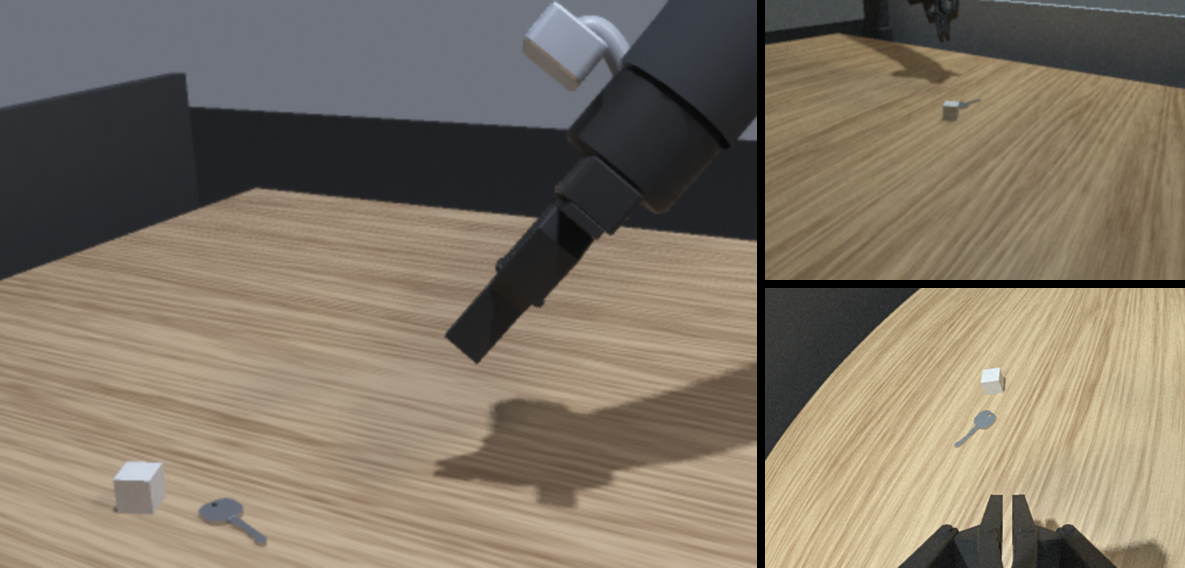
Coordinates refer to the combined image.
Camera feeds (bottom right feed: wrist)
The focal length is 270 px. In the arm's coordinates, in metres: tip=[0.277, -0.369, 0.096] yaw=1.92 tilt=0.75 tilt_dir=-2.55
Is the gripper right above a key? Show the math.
Key: pixel (980, 423)
Where the gripper would land if lowered vertically: (1029, 541)
Error right in the picture ≈ -0.045 m
Error up in the picture ≈ 0.122 m
Picture right, in the arm's axes = (cos(yaw), sin(yaw)) = (cos(1.92), sin(1.92)) = (-0.342, 0.940)
Picture up, in the arm's axes = (-sin(yaw), cos(yaw)) = (-0.940, -0.342)
Move = error right * picture right + error up * picture up = -0.045 * (-0.342, 0.940) + 0.122 * (-0.940, -0.342) = (-0.099, -0.084) m
Target = tip + move = (0.277, -0.369) + (-0.099, -0.084) = (0.178, -0.453) m
Length of the move = sqrt((-0.099)^2 + (-0.084)^2) = 0.130 m
Lined up (within 0.02 m)? 0.130 >= 0.02, so no
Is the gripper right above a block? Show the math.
Block: pixel (992, 381)
Where the gripper would land if lowered vertically: (1029, 541)
Error right in the picture ≈ -0.030 m
Error up in the picture ≈ 0.164 m
Picture right, in the arm's axes = (cos(yaw), sin(yaw)) = (cos(1.92), sin(1.92)) = (-0.342, 0.940)
Picture up, in the arm's axes = (-sin(yaw), cos(yaw)) = (-0.940, -0.342)
Move = error right * picture right + error up * picture up = -0.030 * (-0.342, 0.940) + 0.164 * (-0.940, -0.342) = (-0.144, -0.084) m
Target = tip + move = (0.277, -0.369) + (-0.144, -0.084) = (0.133, -0.453) m
Length of the move = sqrt((-0.144)^2 + (-0.084)^2) = 0.167 m
Lined up (within 0.02 m)? 0.167 >= 0.02, so no
